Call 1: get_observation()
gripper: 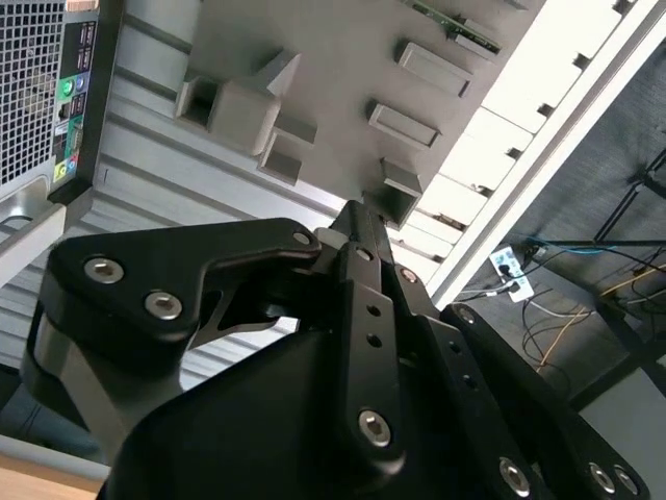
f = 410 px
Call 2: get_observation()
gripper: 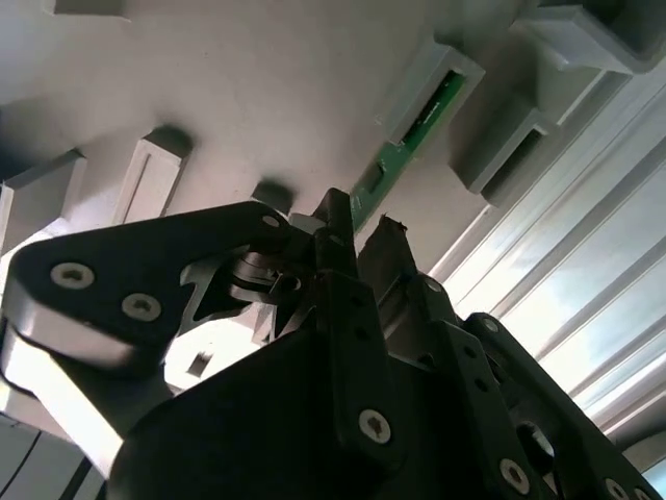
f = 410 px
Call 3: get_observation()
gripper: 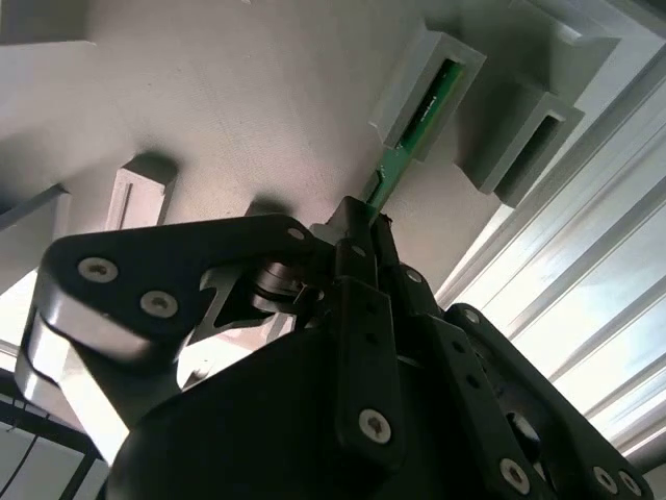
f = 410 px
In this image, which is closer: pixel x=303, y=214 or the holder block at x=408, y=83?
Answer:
The holder block at x=408, y=83
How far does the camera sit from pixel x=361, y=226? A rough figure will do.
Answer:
14 cm
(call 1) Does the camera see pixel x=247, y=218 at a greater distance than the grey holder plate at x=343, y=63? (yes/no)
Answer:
Yes
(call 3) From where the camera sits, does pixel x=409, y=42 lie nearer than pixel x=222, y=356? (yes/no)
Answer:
Yes
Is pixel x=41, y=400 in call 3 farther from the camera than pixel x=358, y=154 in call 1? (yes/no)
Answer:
No
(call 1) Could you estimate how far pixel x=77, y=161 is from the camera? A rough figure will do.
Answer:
34 cm
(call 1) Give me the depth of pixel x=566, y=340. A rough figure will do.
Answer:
150 cm
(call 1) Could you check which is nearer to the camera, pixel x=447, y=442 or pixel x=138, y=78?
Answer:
Pixel x=447, y=442
